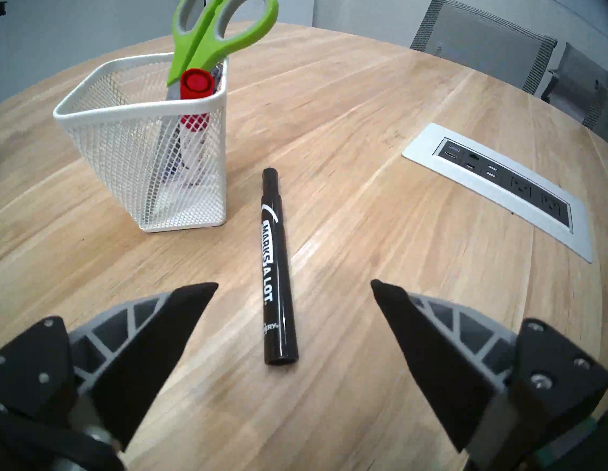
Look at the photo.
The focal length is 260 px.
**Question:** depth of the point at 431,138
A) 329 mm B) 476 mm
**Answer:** A)

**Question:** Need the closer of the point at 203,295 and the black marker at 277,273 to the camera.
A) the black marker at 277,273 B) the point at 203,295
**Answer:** B)

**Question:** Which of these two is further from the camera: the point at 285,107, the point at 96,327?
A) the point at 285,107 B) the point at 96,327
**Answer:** A)

